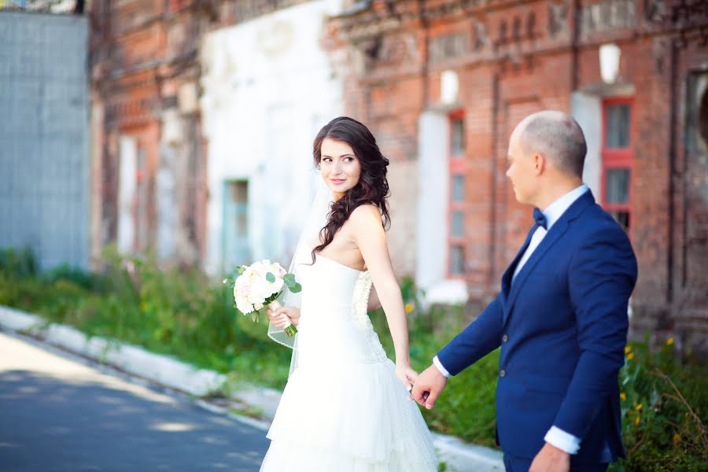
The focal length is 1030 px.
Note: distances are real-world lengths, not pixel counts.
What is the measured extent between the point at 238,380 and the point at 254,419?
954 mm

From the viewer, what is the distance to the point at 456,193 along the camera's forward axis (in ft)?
40.9

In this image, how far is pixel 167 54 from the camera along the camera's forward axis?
752 inches

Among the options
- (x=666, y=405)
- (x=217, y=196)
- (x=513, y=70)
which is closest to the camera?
(x=666, y=405)

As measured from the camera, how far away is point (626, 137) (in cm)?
1009

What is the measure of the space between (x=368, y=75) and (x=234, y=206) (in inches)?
191

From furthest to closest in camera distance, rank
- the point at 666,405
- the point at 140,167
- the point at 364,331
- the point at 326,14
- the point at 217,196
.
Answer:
1. the point at 140,167
2. the point at 217,196
3. the point at 326,14
4. the point at 666,405
5. the point at 364,331

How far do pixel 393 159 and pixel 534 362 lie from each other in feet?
32.0

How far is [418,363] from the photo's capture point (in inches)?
365

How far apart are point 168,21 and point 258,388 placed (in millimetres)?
11011

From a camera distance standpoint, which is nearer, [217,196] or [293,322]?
[293,322]

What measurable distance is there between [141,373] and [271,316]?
22.9 ft

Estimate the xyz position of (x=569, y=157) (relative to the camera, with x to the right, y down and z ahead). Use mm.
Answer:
(687, -250, 3283)

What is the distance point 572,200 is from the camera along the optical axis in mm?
3287

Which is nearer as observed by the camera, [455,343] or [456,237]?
[455,343]

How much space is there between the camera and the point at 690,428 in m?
6.08

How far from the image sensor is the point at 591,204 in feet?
10.8

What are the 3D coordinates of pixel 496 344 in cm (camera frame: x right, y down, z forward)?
(51, 39, 367)

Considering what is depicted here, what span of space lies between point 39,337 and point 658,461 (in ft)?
34.9

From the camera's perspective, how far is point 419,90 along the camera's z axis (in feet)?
40.9

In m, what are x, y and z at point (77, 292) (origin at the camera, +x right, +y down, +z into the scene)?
(-4.72, 0.96, 17.53)

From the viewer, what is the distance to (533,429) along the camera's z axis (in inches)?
130

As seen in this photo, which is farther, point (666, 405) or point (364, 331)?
point (666, 405)
